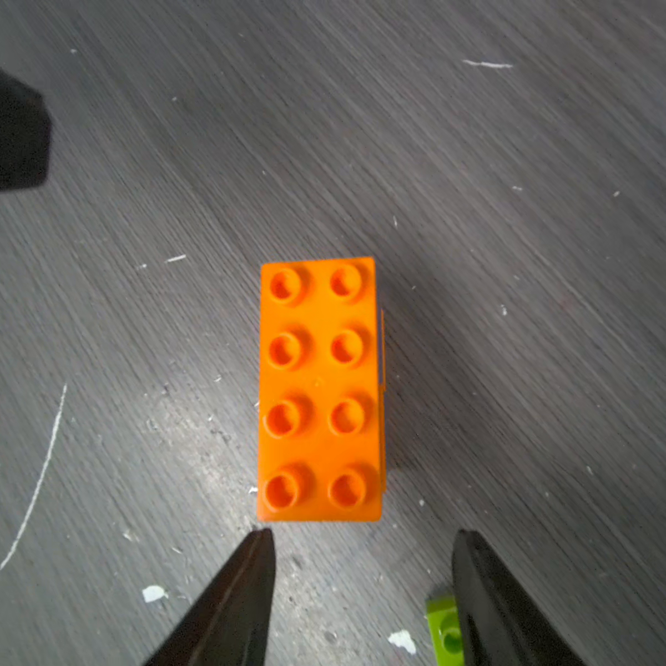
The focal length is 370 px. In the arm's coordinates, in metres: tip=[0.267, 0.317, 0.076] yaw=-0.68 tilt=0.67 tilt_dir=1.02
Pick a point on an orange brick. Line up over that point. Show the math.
Orange brick: at (321, 445)
Where the gripper would land: (391, 500)
Gap right in the picture ~ -0.013 m
Gap up in the picture ~ 0.024 m
Picture right, in the arm's axes = (cos(yaw), sin(yaw)) = (cos(-0.68), sin(-0.68)) = (0.778, -0.629)
Picture up, in the arm's axes = (-sin(yaw), cos(yaw)) = (0.629, 0.778)
Move = gap right * picture right + gap up * picture up = -0.013 * (0.778, -0.629) + 0.024 * (0.629, 0.778) = (0.005, 0.027) m
New position = tip + move = (0.267, 0.317) + (0.005, 0.027) = (0.272, 0.344) m
Distance to move = sqrt(0.005**2 + 0.027**2) = 0.027 m
Lined up before moving (within 0.02 m)? 0.027 >= 0.02, so no
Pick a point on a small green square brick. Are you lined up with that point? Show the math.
Small green square brick: at (443, 620)
Where the gripper would land: (391, 500)
Gap right in the picture ~ 0.020 m
Gap up in the picture ~ -0.036 m
Picture right, in the arm's axes = (cos(yaw), sin(yaw)) = (cos(-0.68), sin(-0.68)) = (0.778, -0.629)
Picture up, in the arm's axes = (-sin(yaw), cos(yaw)) = (0.629, 0.778)
Move = gap right * picture right + gap up * picture up = 0.020 * (0.778, -0.629) + (-0.036) * (0.629, 0.778) = (-0.007, -0.041) m
New position = tip + move = (0.267, 0.317) + (-0.007, -0.041) = (0.260, 0.276) m
Distance to move = sqrt((-0.007)**2 + (-0.041)**2) = 0.042 m
Lined up (within 0.02 m)? 0.042 >= 0.02, so no
